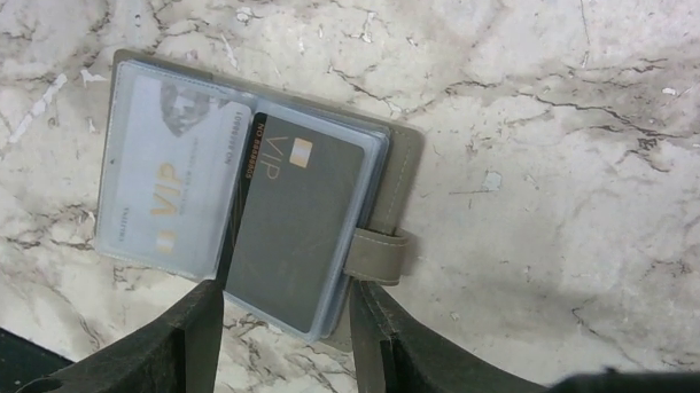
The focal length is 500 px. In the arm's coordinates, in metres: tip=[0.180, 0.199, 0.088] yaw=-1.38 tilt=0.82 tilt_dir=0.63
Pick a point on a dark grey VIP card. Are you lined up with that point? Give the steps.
Dark grey VIP card: pixel (308, 163)
Spot straight below the gripper: (354, 251)
Error right in the image ≈ -0.020 m
Error up in the image ≈ 0.035 m
Image right, in the arm's axes = (cos(yaw), sin(yaw)) = (cos(-1.38), sin(-1.38)) = (0.190, -0.982)
Image up, in the arm's axes = (-sin(yaw), cos(yaw)) = (0.982, 0.190)
Move = error right · image right + error up · image up = -0.020 · (0.190, -0.982) + 0.035 · (0.982, 0.190) = (0.031, 0.026) m
Target = tip + move = (0.180, 0.199) + (0.031, 0.026) = (0.211, 0.225) m
Length of the move = √(0.031² + 0.026²) = 0.040 m
Lined up (within 0.02 m)? 0.040 ≥ 0.02, so no
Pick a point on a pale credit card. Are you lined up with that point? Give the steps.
Pale credit card: pixel (179, 127)
Spot straight below the gripper: (354, 251)
Error right in the image ≈ -0.082 m
Error up in the image ≈ 0.051 m
Image right, in the arm's axes = (cos(yaw), sin(yaw)) = (cos(-1.38), sin(-1.38)) = (0.190, -0.982)
Image up, in the arm's axes = (-sin(yaw), cos(yaw)) = (0.982, 0.190)
Move = error right · image right + error up · image up = -0.082 · (0.190, -0.982) + 0.051 · (0.982, 0.190) = (0.035, 0.090) m
Target = tip + move = (0.180, 0.199) + (0.035, 0.090) = (0.215, 0.289) m
Length of the move = √(0.035² + 0.090²) = 0.097 m
Lined up (within 0.02 m)? 0.097 ≥ 0.02, so no
